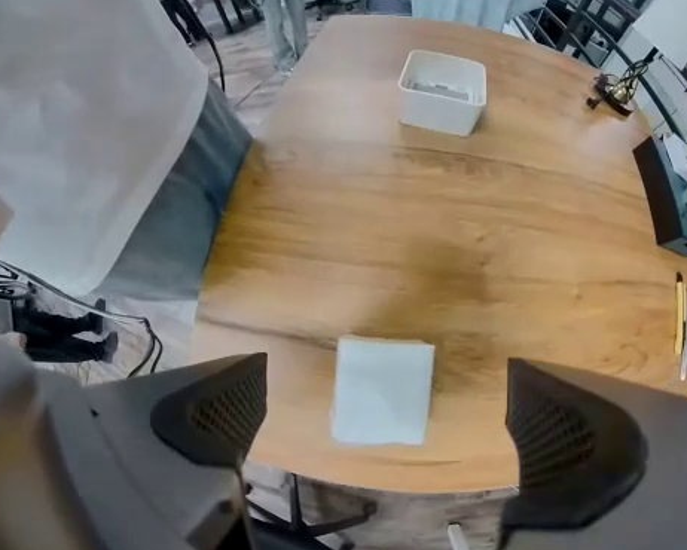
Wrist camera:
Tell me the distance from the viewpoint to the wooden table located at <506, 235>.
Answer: About 25.3 cm from the camera.
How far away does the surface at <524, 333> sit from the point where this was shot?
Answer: Roughly 22.8 cm.
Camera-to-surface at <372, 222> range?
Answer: About 29.2 cm from the camera.
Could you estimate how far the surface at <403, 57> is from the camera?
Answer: Around 34.6 cm.
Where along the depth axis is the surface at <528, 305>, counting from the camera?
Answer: About 23.2 cm.
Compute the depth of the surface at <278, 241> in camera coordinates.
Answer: Roughly 31.2 cm from the viewpoint.
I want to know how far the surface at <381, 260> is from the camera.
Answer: I'd estimate 28.0 cm.
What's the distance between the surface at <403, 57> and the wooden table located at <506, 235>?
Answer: My estimate is 44.2 cm.
